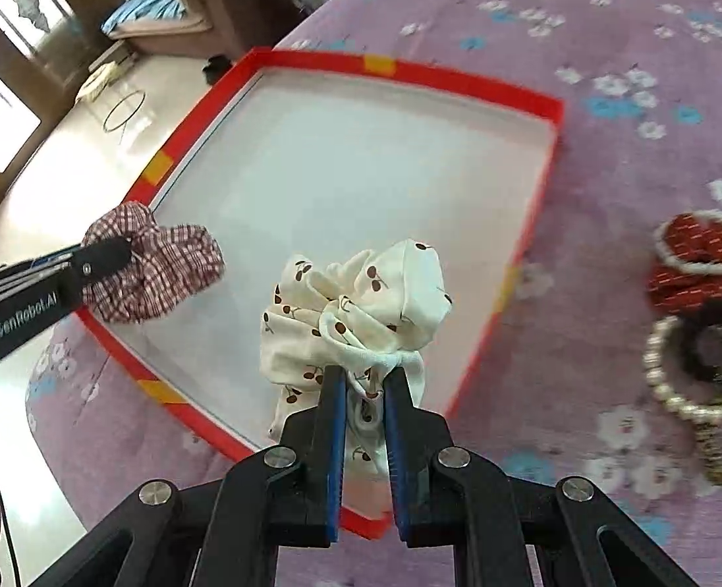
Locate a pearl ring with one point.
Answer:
[702, 247]

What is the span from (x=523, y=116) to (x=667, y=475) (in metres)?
0.230

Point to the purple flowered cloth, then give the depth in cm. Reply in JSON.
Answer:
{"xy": [597, 36], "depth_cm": 26.0}

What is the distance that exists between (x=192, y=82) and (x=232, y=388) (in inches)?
85.63

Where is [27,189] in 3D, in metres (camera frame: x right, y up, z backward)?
(-2.402, 0.709, -2.104)

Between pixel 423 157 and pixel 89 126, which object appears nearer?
pixel 423 157

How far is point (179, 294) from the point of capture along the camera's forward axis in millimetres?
205

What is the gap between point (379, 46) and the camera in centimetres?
31.2

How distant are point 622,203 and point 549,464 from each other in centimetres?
15.5

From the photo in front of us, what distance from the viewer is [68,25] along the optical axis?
6.535ft

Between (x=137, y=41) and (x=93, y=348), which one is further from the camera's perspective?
(x=137, y=41)

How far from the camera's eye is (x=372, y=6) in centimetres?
34.4

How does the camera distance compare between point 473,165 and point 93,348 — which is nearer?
point 473,165

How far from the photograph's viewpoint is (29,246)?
5.870 feet

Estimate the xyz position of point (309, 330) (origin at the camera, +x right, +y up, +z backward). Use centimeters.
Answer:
(-1.6, -1.2, -12.8)

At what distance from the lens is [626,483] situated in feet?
0.487

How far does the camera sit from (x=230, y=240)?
0.251 m

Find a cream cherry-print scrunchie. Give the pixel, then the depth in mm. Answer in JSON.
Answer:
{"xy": [360, 306], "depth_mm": 124}

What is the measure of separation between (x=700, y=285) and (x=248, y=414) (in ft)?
0.805

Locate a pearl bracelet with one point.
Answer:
[669, 379]

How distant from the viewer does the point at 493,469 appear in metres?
0.075
